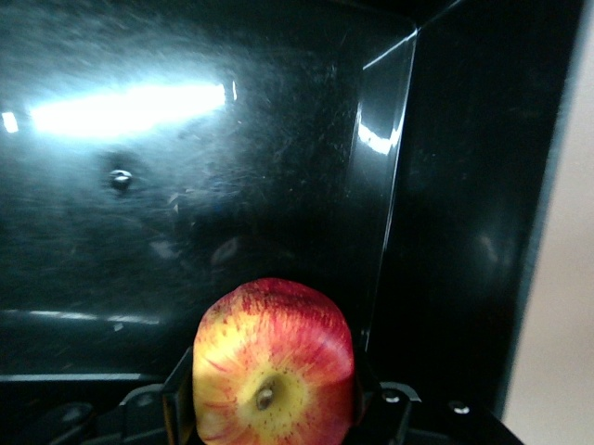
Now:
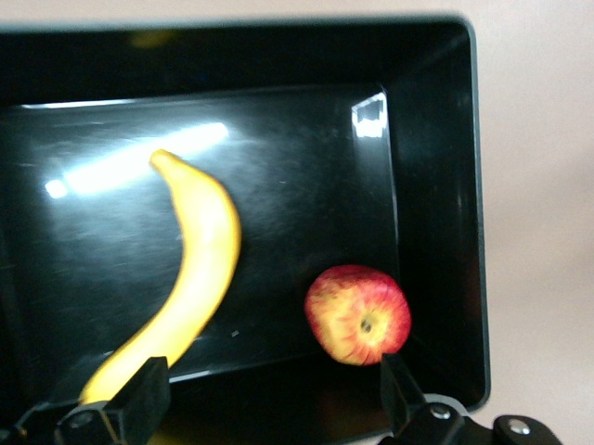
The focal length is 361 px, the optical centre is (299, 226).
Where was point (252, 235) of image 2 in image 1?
[177, 189]
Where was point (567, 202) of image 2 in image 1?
out of view
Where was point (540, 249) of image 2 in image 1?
[562, 307]
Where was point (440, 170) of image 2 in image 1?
[479, 150]
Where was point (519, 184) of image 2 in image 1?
[558, 215]
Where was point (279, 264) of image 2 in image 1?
[208, 241]
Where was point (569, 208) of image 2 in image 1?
out of view
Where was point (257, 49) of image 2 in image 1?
out of view
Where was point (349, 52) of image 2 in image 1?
out of view
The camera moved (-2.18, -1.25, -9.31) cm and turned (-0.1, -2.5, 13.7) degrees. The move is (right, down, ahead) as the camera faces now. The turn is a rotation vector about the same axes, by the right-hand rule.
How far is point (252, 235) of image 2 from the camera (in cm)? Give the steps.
Match in image 1: (177, 189)
Lens distortion: small
With the camera's turn undone = (177, 189) rotated by (0.1, 2.5, -13.7) degrees = (189, 217)
Parallax in x = 189 − 252 = -63 px
Pixels from centre = 189 − 299 = -110 px
Depth = (focal length × move right − pixels from centre × move ahead) / parallax = (361 × (-2.18) − (-110) × (-9.31)) / (-63) = (-786.98 − 1024.1) / (-63) = -1811.08 / (-63) = 28.7 cm
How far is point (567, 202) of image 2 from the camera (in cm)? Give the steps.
Match in image 1: out of view, so can't triangulate
Estimated depth ≈ 34.1 cm
